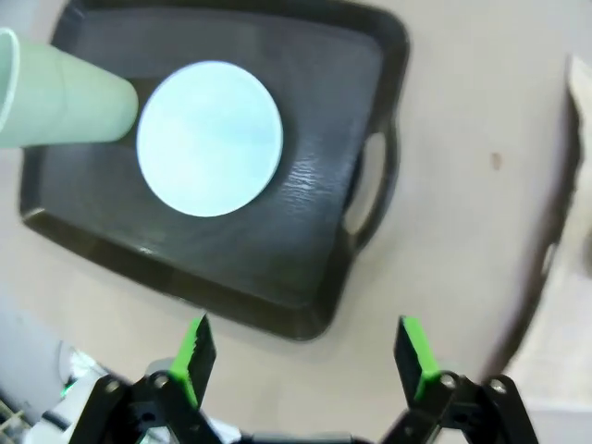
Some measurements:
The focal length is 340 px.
What distance is point 473,90 from the camera at? No need to be exact.
Approximately 246 millimetres.
Say the depth of point 116,78. No need to be exact.
Estimated at 257 millimetres.
Ranking point 111,368 and point 566,72 by distance from the camera, which comes out farther?
I'd go with point 111,368.
Based on this photo, what's the distance between point 557,97 and point 111,368? No need to be exact.
That's roughly 578 millimetres.
What depth would a depth sensor at the camera report for point 304,368? No need to be exact.
Roughly 309 millimetres from the viewpoint.
Now find how far point 566,72 is from point 456,322. No need to be exact.
Straight line: 269 millimetres.
Camera-to-point 557,97 range? No need to be exact.
Roughly 230 millimetres.
distance from camera to point 456,322? No need to be exact.
279 millimetres from the camera.
